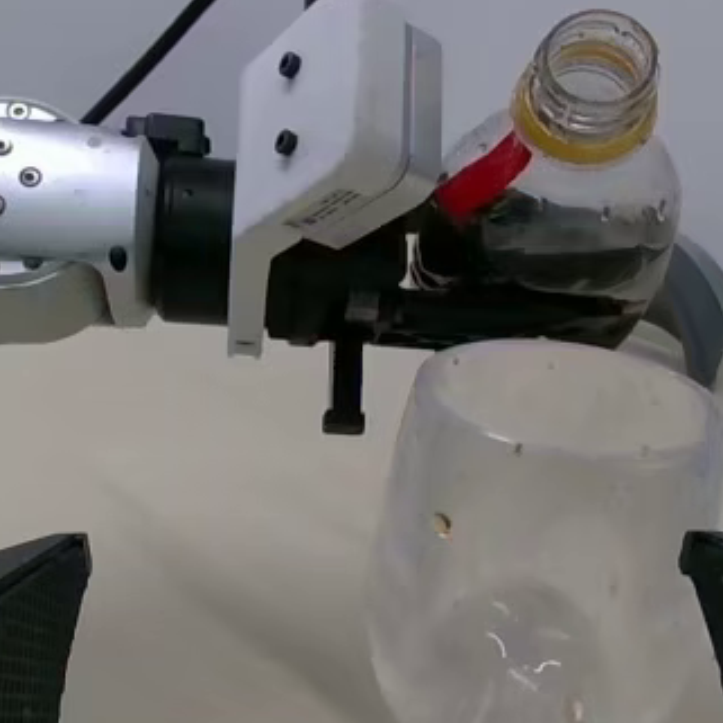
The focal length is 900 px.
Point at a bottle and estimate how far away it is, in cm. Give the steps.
Position in the image: (557, 201)
Edges: (474, 133), (679, 209)
Apparent size = √((679 − 474)² + (209 − 133)²) = 219 px
True size ≈ 5.8 cm
Depth = focal length × true size ÷ apparent size = 900 × 5.8 ÷ 219 = 23.8 cm
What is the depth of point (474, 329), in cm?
25.8
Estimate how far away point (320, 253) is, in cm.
24.0
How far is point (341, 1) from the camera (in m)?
0.19
